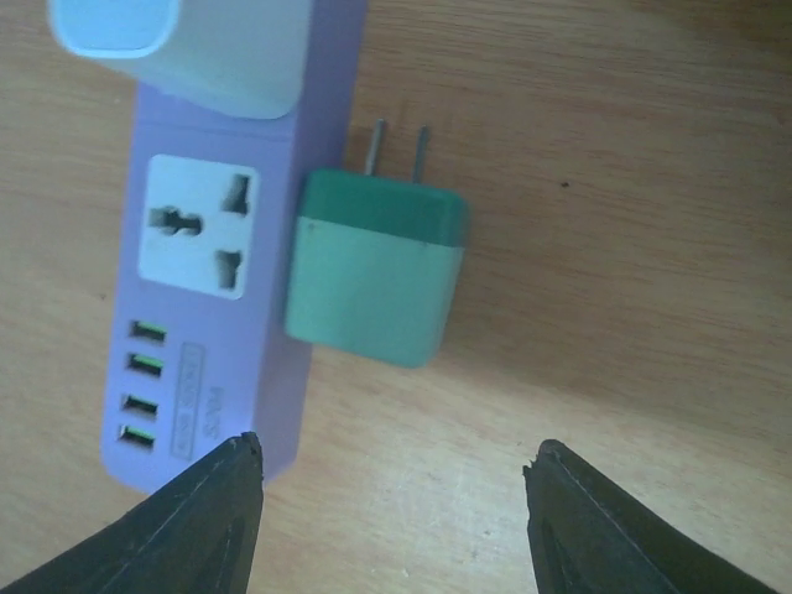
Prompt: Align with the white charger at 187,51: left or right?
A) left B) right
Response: A) left

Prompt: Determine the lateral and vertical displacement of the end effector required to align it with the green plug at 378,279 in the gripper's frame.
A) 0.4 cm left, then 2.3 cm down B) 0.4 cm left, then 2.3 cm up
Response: B) 0.4 cm left, then 2.3 cm up

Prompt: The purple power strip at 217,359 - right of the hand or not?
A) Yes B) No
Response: B) No

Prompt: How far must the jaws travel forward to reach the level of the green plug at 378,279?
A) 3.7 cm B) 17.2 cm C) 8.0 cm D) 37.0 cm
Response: A) 3.7 cm

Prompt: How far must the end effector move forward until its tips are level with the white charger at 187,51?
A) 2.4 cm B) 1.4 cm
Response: A) 2.4 cm

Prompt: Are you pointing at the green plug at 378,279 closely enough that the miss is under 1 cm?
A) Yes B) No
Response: B) No

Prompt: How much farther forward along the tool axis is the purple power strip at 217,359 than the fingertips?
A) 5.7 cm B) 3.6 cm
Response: B) 3.6 cm

